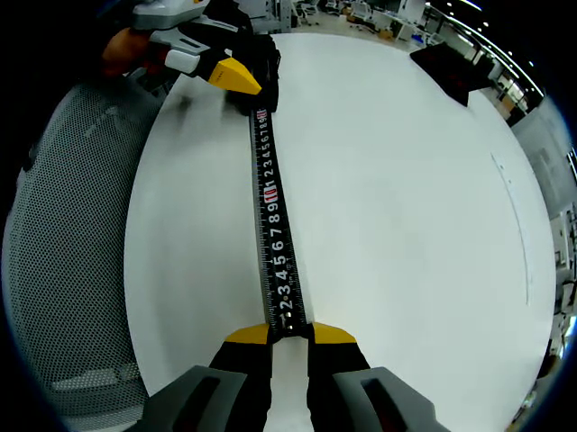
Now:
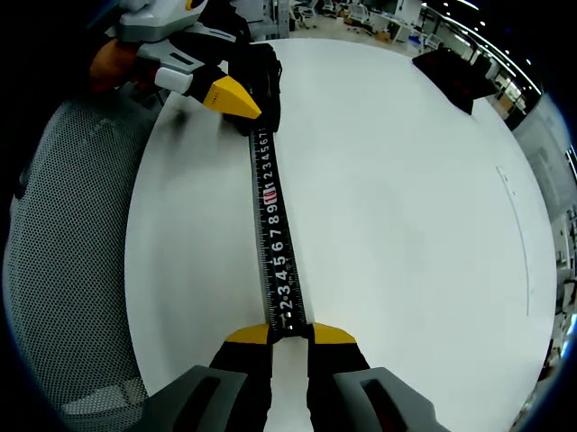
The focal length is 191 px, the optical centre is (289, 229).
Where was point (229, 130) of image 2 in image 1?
[231, 112]
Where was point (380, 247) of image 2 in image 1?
[372, 219]
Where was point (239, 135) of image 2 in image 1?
[240, 115]
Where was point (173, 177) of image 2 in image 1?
[176, 155]
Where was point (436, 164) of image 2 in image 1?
[429, 149]
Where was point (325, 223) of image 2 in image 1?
[318, 195]
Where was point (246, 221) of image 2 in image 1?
[243, 192]
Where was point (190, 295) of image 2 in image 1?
[184, 262]
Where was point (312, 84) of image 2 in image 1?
[310, 75]
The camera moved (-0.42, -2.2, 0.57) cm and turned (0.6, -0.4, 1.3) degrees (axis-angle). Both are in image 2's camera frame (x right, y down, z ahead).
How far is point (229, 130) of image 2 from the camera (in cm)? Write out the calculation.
Same point in image 1: (231, 112)
Lens distortion: too large to triangulate
Estimated depth ≈ 17.4 cm
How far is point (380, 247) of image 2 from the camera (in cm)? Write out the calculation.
Same point in image 1: (372, 219)
Lens distortion: too large to triangulate
Estimated depth ≈ 14.0 cm
